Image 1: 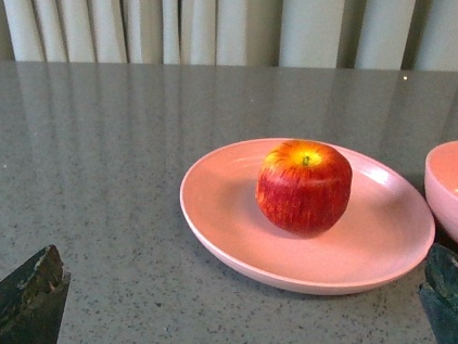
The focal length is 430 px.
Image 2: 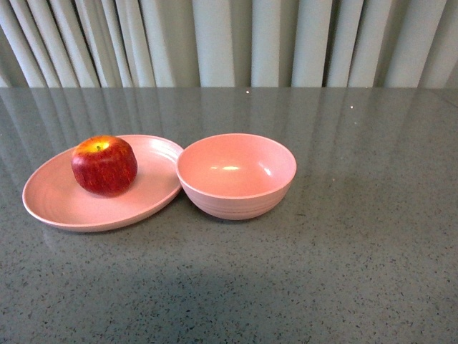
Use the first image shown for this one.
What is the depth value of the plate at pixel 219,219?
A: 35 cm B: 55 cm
A
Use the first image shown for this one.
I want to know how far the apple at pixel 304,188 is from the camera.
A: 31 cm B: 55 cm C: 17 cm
A
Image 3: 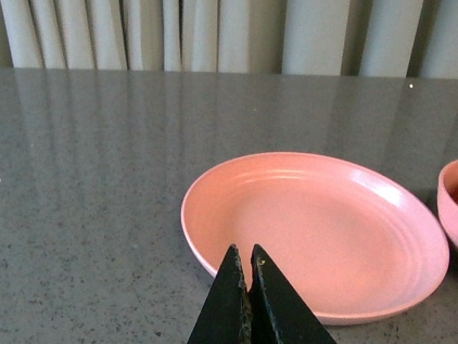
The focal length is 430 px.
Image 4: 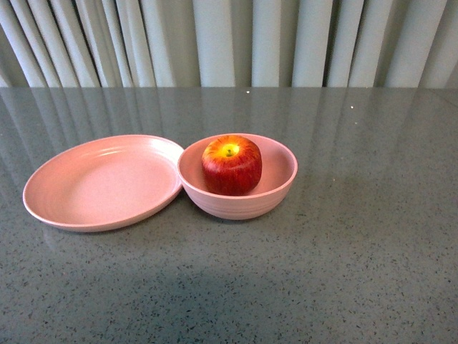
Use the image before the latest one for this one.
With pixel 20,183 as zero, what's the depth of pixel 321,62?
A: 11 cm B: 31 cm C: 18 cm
B
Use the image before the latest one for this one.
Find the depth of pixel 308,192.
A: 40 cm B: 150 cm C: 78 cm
A
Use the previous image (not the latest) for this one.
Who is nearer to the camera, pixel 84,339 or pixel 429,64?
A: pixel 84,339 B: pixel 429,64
A
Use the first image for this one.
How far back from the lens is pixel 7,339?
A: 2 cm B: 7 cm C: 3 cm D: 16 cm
B
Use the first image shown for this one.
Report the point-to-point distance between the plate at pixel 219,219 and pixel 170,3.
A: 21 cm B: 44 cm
B
